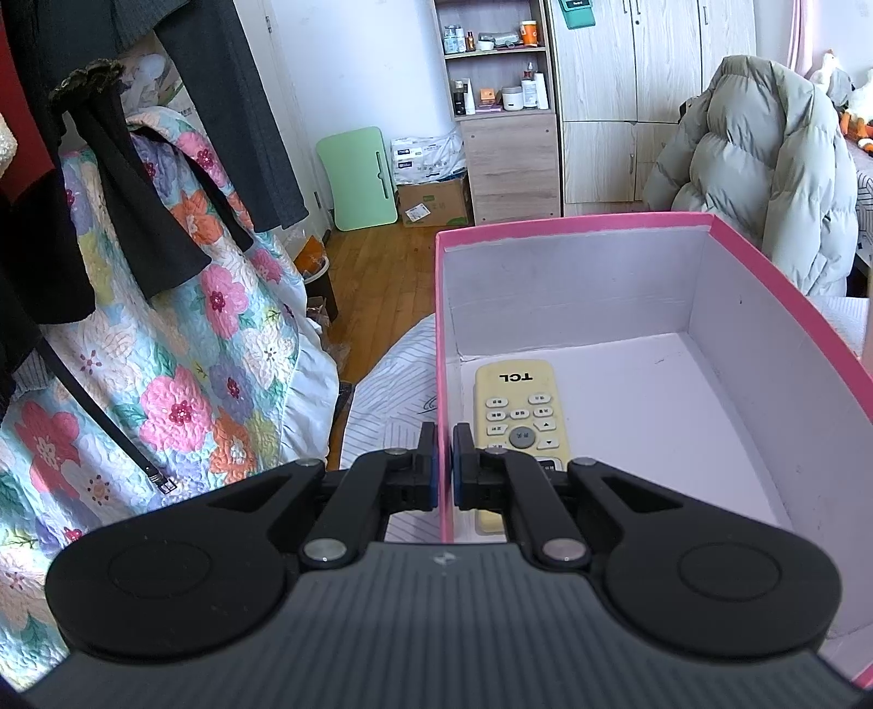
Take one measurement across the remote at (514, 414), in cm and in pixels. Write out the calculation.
Physical span: about 5.5 cm
Endpoints: (475, 415), (562, 414)
Span in the image = sqrt((562 - 475)^2 + (415 - 414)^2) = 87 px
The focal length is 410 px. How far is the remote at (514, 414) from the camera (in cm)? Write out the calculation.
Distance from the camera = focal length * physical span / span in the image = 410 * 5.5 / 87 = 25.9 cm
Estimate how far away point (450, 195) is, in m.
2.014
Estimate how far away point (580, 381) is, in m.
0.281
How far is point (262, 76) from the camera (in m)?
1.510
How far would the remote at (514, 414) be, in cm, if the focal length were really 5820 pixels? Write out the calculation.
Distance from the camera = focal length * physical span / span in the image = 5820 * 5.5 / 87 = 367.9 cm
